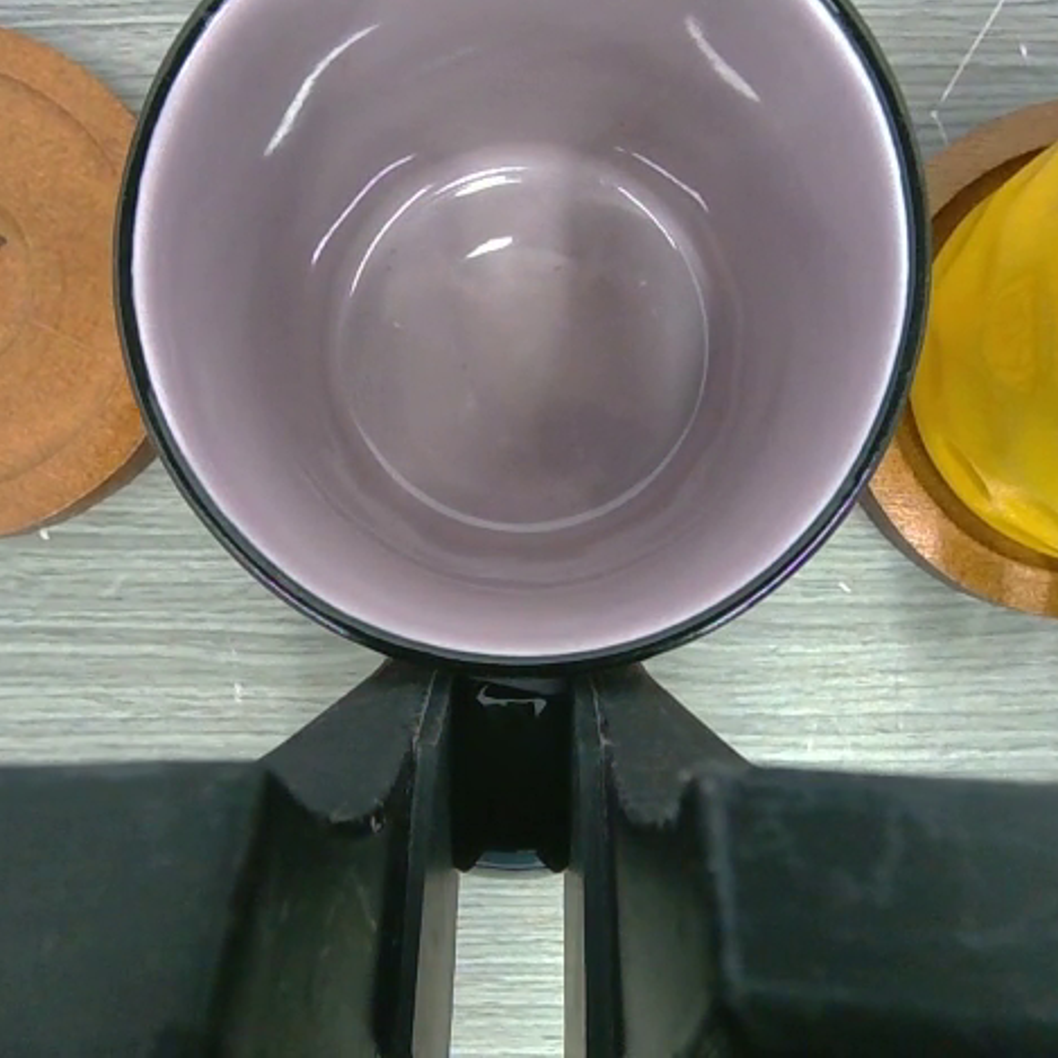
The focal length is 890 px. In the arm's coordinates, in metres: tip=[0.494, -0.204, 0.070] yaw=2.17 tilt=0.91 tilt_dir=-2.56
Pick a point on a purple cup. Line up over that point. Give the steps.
Purple cup: pixel (522, 280)
Spot straight below the gripper: (506, 620)
Gap right in the picture ≈ 0.002 m
Gap up in the picture ≈ 0.056 m
Picture right, in the arm's axes = (cos(yaw), sin(yaw)) = (cos(2.17), sin(2.17)) = (-0.564, 0.826)
Picture up, in the arm's axes = (-sin(yaw), cos(yaw)) = (-0.826, -0.564)
Move = gap right * picture right + gap up * picture up = 0.002 * (-0.564, 0.826) + 0.056 * (-0.826, -0.564) = (-0.047, -0.030) m
Target = tip + move = (0.494, -0.204) + (-0.047, -0.030) = (0.447, -0.234) m
Length of the move = sqrt((-0.047)^2 + (-0.030)^2) = 0.056 m
Lined up before the move (within 0.02 m)? 0.056 >= 0.02, so no
